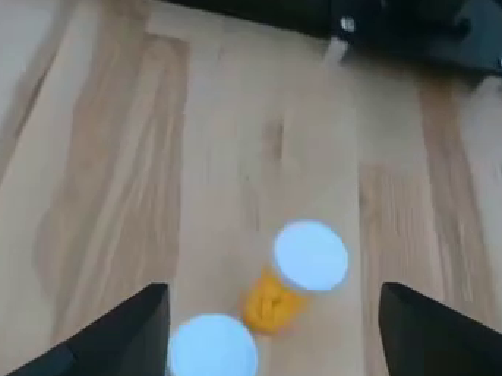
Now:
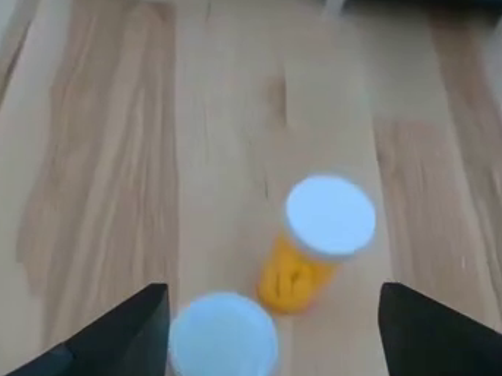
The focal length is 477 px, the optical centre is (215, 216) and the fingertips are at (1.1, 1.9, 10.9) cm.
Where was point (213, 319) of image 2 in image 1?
[206, 337]
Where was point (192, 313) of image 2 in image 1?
[187, 331]
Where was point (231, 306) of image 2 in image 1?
[220, 326]
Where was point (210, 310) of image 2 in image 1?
[202, 329]
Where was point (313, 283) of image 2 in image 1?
[291, 309]
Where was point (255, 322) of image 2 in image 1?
[239, 340]
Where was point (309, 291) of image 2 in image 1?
[287, 316]
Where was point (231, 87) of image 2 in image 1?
[235, 124]
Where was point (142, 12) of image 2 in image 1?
[160, 47]
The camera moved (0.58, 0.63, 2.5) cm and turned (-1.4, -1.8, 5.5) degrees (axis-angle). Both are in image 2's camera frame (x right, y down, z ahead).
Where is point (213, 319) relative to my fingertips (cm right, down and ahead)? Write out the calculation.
In image 1: (206, 337)
Lens distortion: small
With the camera's turn undone = (206, 337) rotated by (1.4, 1.8, -5.5) degrees = (232, 324)
Disparity in x = 232 - 213 = 19 px
Pixels from centre = 232 - 215 = 17 px
Depth = (focal length * move right - pixels from centre * move ahead) / disparity = (477 * 0.58 - 17 * 2.5) / 19 = (276.66 - 42.5) / 19 = 234.16 / 19 = 12.3 cm
Right of the camera = (x - centre x) * depth / focal length = (213 - 215) * 12.3 / 477 = -0.1 cm
Down from the camera = (y - centre y) * depth / focal length = (319 - 216) * 12.3 / 477 = 2.7 cm
From the fingertips = (right, down, depth) - fingertips = (-0.1, 2.7, 12.3) - (1.1, 1.9, 10.9) = (-1.2, 0.8, 1.4) cm
Would the fingertips close on that exact spot? maybe
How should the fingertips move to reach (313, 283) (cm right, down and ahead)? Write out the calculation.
In image 1: (291, 309)
Lens distortion: small
With the camera's turn undone = (291, 309) rotated by (1.4, 1.8, -5.5) degrees = (314, 289)
Disparity in y = 289 - 283 = 6 px, too small to triangulate
Depth by eye ≈ 16.1 cm
Right of the camera = (x - centre x) * depth / focal length = (313 - 215) * 16.1 / 477 = 3.3 cm
Down from the camera = (y - centre y) * depth / focal length = (283 - 216) * 16.1 / 477 = 2.3 cm
From the fingertips = (right, down, depth) - fingertips = (3.3, 2.3, 16.1) - (1.1, 1.9, 10.9) = (2.2, 0.4, 5.2) cm
Would the fingertips close on that exact spot? no
